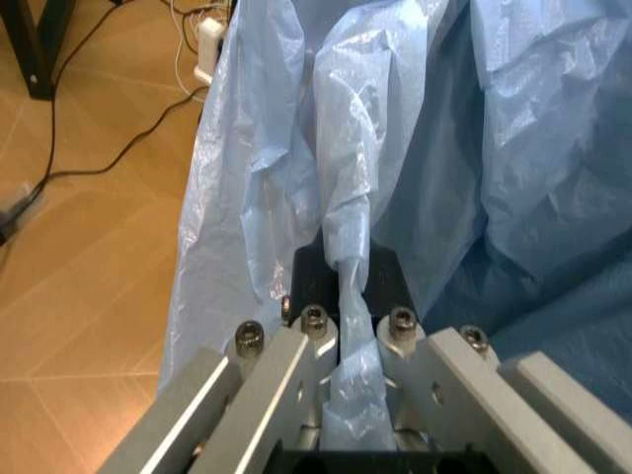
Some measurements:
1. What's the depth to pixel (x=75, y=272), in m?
Approx. 0.788m
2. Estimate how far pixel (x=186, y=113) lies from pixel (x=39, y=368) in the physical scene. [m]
Approx. 0.711m
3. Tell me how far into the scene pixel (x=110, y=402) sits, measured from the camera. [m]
Approx. 0.694m
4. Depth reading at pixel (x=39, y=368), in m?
Approx. 0.683m
